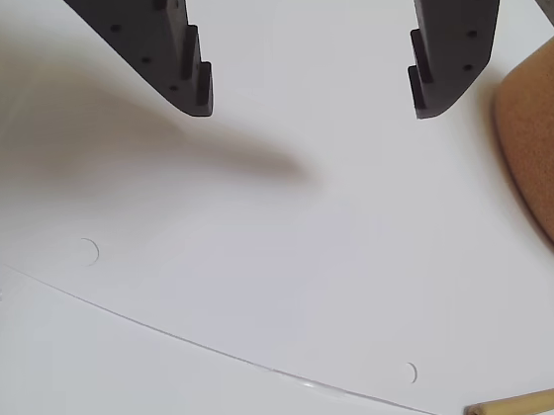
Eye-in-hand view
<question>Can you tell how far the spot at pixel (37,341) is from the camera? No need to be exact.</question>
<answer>3 inches</answer>
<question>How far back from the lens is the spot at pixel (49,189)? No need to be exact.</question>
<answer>4 inches</answer>
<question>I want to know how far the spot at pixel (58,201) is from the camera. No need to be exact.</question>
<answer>4 inches</answer>
